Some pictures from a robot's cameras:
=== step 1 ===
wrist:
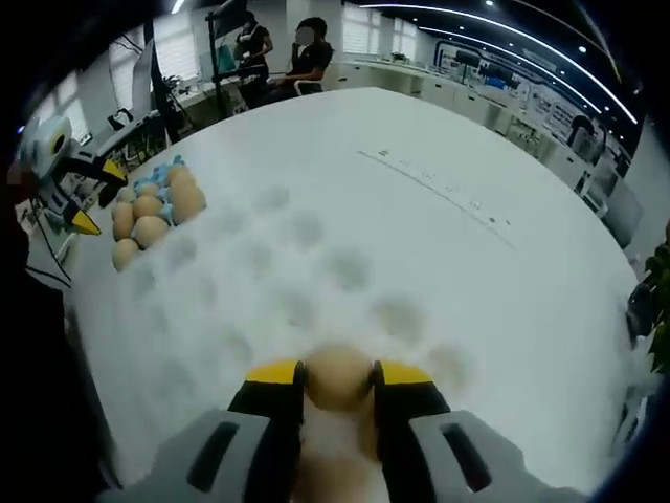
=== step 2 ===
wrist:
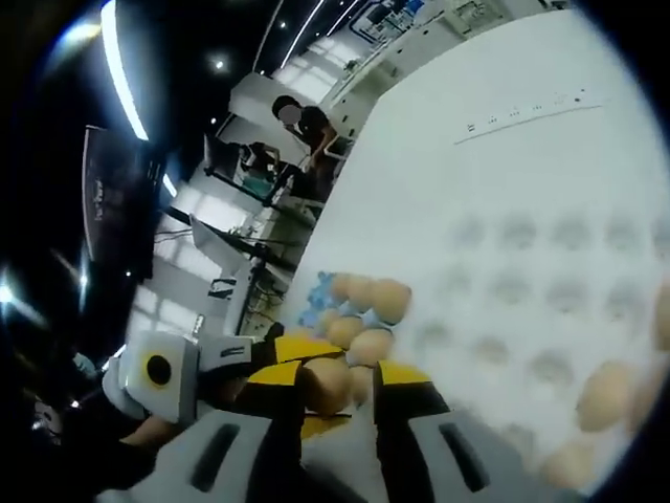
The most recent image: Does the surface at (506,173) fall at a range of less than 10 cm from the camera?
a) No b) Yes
a) No
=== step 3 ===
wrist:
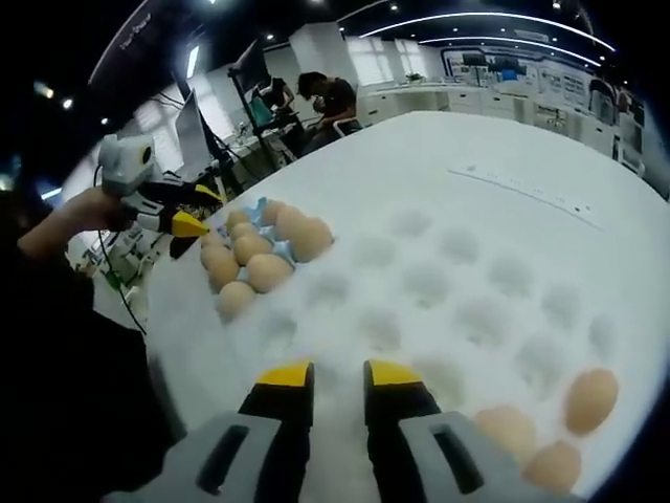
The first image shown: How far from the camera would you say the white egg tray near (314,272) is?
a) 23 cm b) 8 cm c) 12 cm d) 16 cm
d) 16 cm
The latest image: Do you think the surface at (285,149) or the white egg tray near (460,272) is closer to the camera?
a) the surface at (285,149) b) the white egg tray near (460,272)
b) the white egg tray near (460,272)
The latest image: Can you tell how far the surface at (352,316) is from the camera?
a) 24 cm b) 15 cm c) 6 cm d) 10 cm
b) 15 cm
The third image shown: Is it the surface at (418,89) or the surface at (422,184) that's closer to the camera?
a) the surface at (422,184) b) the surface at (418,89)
a) the surface at (422,184)
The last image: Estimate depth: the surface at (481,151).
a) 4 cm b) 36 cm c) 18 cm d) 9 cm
b) 36 cm
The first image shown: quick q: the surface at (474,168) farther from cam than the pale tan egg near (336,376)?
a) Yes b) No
a) Yes
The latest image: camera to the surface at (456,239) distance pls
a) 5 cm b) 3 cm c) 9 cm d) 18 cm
d) 18 cm
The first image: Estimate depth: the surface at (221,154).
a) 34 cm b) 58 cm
a) 34 cm
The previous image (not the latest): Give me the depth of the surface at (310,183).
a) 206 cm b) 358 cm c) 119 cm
a) 206 cm
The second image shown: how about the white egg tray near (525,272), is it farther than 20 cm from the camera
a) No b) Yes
a) No
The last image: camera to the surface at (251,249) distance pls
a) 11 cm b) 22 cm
b) 22 cm
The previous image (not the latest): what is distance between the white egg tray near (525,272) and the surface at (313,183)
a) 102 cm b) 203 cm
b) 203 cm
